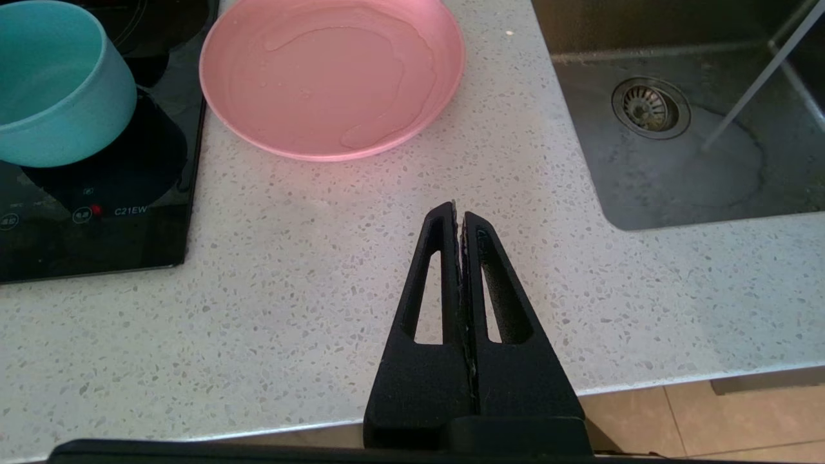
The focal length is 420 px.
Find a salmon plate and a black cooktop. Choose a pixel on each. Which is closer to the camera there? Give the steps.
Salmon plate: at (332, 74), depth: about 35.2 cm
Black cooktop: at (91, 226), depth: about 28.6 cm
Comparison: 28.6 < 35.2
Answer: black cooktop
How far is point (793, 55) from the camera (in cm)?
65.5
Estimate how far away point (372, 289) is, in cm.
27.7
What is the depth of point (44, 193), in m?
0.296
